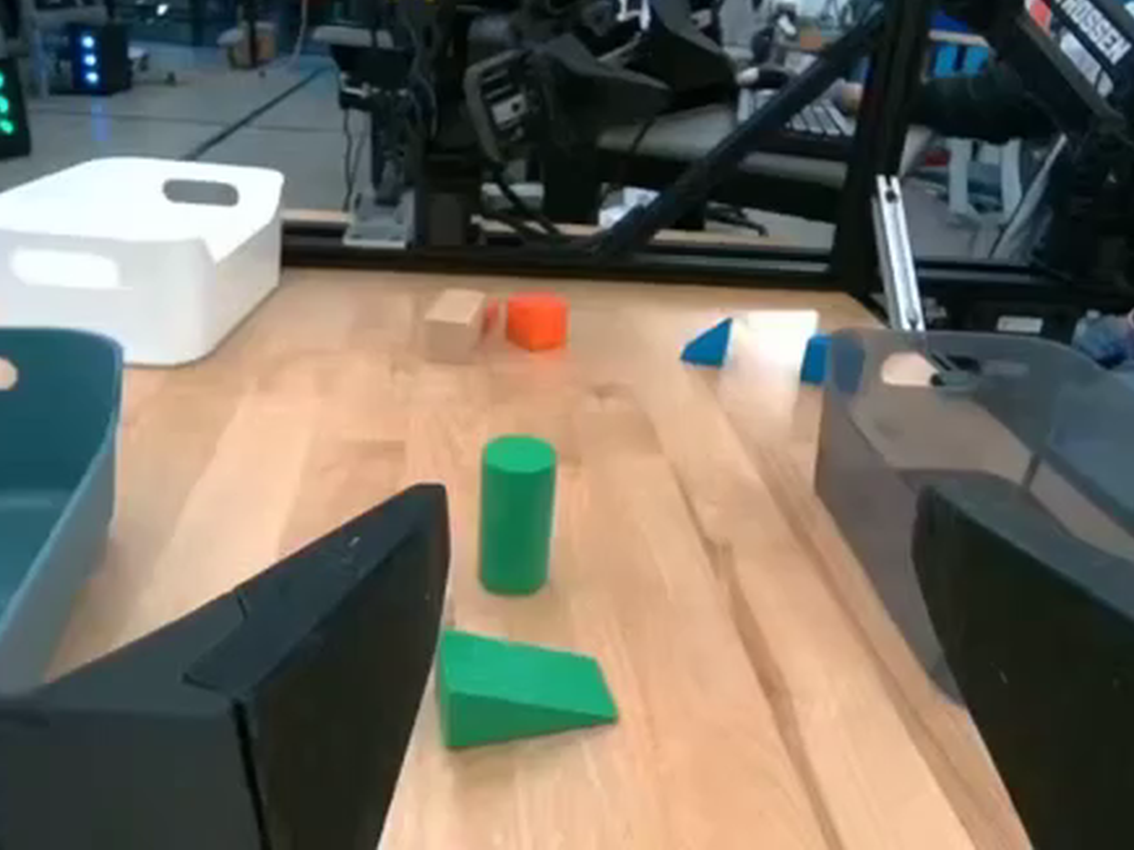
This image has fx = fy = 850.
Query: Suppose the gripper picks items starting from the bottom of the frame and working up. Which of the orange block at column 535, row 311 or the green cylinder at column 520, row 457 does it pick first?
1) the green cylinder 2) the orange block
Result: 1)
Query: Is `depth(the orange block at column 535, row 311) - depth(the green cylinder at column 520, row 457)` negative or positive?
1) positive 2) negative
Result: 1)
